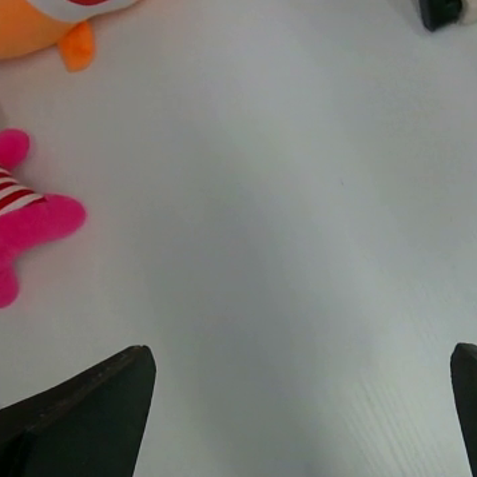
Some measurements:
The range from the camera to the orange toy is 40.0 cm.
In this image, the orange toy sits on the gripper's left.
